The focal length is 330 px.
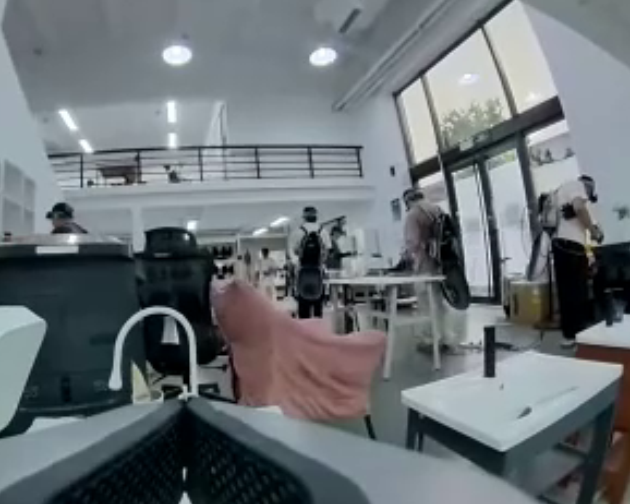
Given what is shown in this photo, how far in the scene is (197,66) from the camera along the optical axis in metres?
5.525

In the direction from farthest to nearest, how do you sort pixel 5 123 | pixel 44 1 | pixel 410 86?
pixel 410 86
pixel 44 1
pixel 5 123

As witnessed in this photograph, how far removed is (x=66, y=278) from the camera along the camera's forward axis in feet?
2.618

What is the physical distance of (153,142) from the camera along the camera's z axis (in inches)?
243.35

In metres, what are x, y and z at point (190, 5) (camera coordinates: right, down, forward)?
(-1.726, -4.076, 4.326)

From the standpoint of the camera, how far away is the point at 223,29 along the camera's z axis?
16.435 feet

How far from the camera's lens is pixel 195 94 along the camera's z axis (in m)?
6.063

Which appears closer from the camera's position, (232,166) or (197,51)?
(197,51)

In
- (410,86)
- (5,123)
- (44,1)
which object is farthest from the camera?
(410,86)

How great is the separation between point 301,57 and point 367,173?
2884 mm

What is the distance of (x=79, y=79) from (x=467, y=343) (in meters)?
7.199

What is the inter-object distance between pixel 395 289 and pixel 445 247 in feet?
3.193

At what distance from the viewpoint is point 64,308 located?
790 millimetres

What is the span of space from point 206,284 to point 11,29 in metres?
5.788

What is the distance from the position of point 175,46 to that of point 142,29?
657 mm

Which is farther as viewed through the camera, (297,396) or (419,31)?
(419,31)

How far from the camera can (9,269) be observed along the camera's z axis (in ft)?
2.246

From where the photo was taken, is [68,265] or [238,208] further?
[238,208]

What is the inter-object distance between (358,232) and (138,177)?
4.840 m

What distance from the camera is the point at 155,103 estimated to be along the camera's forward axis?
5504 millimetres

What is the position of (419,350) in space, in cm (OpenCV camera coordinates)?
(107.8, 97.0, 343.9)

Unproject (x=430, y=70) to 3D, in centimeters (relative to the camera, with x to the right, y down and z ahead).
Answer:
(236.8, -331.7, 605.2)

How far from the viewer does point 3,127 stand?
1.778 meters
